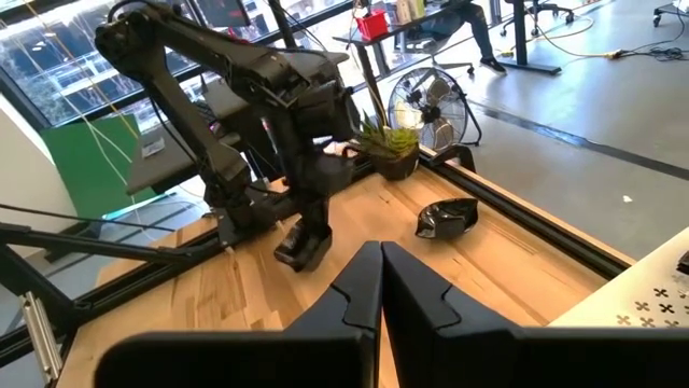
In camera coordinates, the spot at pixel (612, 69) has a depth of 2.6 metres.
In camera coordinates, the spot at pixel (58, 138) has a depth of 2.9 metres.
In camera coordinates, the spot at pixel (197, 198) has a depth of 3.0 metres.
In camera coordinates, the spot at pixel (466, 196) has a depth of 0.6 metres.
